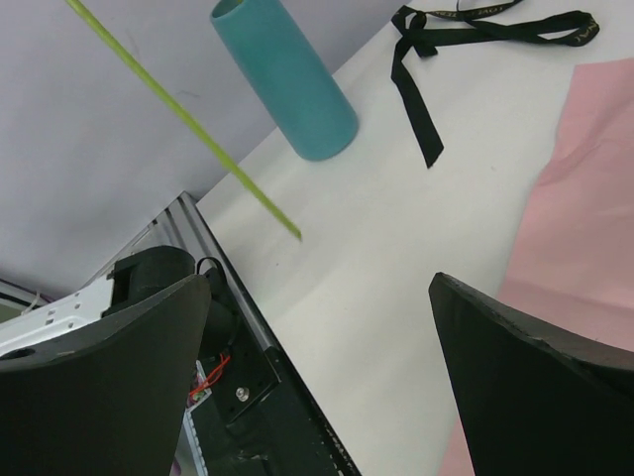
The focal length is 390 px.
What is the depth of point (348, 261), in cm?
43.2
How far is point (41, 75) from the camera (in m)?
0.491
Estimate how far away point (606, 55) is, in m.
0.407
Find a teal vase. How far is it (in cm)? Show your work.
Pixel: (286, 77)
Endpoints: (256, 92), (315, 52)
Size in the image = sqrt((315 - 256)^2 + (92 - 52)^2) = 71 px
Physical size: about 8.4 cm
Depth = focal length * physical size / size in the image = 390 * 8.4 / 71 = 46.1 cm
